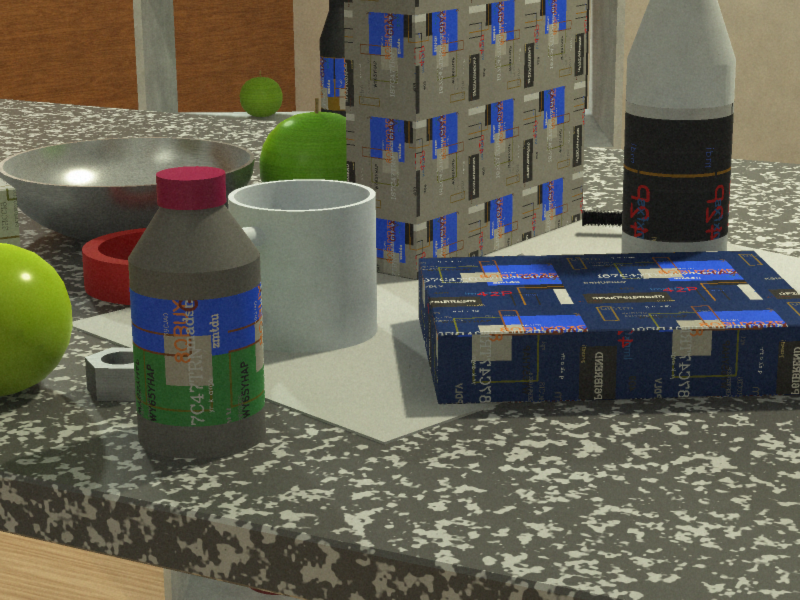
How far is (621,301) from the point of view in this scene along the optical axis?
32.18 inches

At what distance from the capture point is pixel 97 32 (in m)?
4.646

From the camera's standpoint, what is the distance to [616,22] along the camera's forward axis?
7.291 feet

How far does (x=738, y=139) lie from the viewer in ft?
13.349

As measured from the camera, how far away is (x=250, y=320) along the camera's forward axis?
0.716 m

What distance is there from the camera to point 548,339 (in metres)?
0.772

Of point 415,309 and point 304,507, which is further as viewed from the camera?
point 415,309

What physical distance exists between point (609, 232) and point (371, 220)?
284mm

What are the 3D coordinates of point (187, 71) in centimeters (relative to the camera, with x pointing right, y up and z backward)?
(-63.5, 68.2, -489.8)

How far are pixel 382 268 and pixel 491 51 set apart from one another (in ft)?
0.494

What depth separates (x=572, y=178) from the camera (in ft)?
3.669

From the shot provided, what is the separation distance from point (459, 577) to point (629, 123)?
0.380 meters

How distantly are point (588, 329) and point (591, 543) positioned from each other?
164 millimetres

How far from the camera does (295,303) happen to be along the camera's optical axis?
33.47 inches

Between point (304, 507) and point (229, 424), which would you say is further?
point (229, 424)

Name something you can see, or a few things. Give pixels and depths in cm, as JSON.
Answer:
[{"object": "bowl", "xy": [111, 168], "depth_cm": 118.5}, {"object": "bottle", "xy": [197, 323], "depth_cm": 70.1}]

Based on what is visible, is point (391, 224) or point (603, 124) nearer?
point (391, 224)

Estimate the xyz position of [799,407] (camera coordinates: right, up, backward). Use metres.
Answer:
(0.189, -0.051, -0.774)
